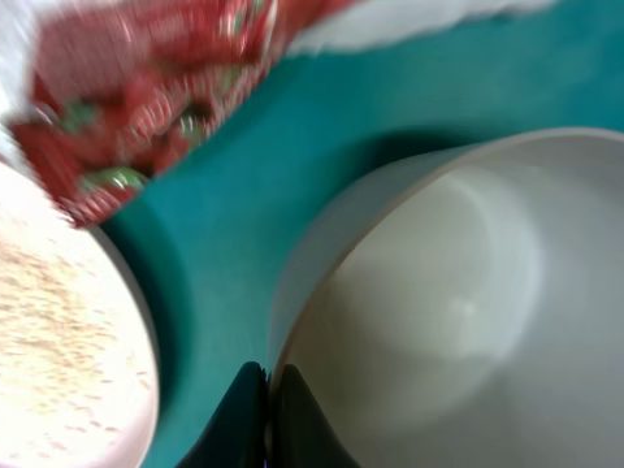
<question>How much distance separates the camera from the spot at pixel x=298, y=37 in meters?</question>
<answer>0.139 m</answer>
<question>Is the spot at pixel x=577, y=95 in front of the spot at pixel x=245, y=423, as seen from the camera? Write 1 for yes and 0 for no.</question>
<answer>0</answer>
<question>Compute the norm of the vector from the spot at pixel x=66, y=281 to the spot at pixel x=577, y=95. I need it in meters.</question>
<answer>0.203 m</answer>
